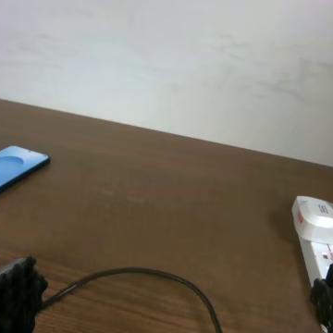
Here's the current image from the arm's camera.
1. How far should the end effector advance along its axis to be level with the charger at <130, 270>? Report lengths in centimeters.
Roughly 16.3 cm ahead of the tips.
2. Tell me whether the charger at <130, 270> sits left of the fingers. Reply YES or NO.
YES
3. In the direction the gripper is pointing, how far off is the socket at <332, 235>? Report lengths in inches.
The socket at <332, 235>: 8.3 in.
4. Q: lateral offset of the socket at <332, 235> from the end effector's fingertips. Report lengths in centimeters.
17.1 cm right or so.
